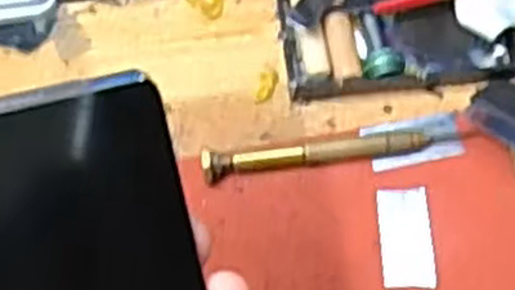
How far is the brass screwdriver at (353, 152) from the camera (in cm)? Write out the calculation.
Edges: (202, 169), (466, 137)
Physical size parallel to the image plane ≈ 10.7 cm
Apparent size = √((466 - 202)² + (169 - 137)²) = 266 px
Focal length ≈ 930 px
Depth = focal length · physical size / apparent size = 930 · 10.7 / 266 = 37.4 cm
